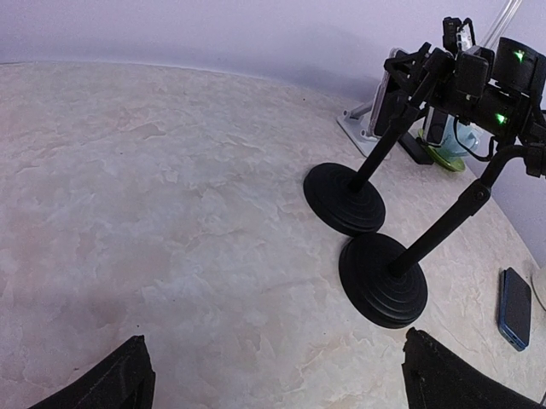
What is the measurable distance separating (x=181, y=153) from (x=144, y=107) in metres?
0.101

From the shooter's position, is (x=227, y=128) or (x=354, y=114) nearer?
(x=227, y=128)

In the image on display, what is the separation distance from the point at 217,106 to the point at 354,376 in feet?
1.241

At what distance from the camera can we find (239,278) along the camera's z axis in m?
0.247

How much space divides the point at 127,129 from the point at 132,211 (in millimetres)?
124

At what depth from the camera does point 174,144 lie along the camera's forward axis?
0.328 m

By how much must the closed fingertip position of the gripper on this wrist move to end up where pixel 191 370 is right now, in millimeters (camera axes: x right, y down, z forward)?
(-58, 64, 88)

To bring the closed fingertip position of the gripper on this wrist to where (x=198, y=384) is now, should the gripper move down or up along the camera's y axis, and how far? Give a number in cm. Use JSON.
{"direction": "down", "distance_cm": 7.2}

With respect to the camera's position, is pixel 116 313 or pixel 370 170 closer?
pixel 116 313

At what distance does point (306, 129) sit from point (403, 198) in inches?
7.36

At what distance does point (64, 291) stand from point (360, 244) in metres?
0.279

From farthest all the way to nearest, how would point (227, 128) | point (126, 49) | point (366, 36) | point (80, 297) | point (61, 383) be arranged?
point (366, 36)
point (126, 49)
point (227, 128)
point (80, 297)
point (61, 383)

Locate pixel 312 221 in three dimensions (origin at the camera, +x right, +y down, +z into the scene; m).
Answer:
(0.042, 0.018, 0.328)

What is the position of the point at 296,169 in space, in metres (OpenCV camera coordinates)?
(0.028, -0.044, 0.380)

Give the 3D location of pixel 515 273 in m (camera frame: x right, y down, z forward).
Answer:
(0.417, 0.119, 0.393)

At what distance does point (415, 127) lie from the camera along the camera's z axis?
684 mm

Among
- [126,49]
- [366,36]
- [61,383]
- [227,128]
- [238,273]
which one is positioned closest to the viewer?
[61,383]

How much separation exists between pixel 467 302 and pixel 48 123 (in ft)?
1.879

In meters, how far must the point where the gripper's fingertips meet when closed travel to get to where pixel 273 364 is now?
0.131

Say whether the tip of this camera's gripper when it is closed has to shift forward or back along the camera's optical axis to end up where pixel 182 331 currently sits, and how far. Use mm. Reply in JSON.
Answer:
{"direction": "forward", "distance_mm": 105}

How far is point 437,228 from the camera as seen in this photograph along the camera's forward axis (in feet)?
0.796

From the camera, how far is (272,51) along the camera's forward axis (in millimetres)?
535

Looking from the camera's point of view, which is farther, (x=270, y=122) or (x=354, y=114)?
(x=354, y=114)

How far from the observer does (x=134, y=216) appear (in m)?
0.247

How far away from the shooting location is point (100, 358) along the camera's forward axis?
6.34 inches

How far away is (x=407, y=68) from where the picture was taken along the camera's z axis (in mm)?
368

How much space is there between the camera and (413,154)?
0.558m
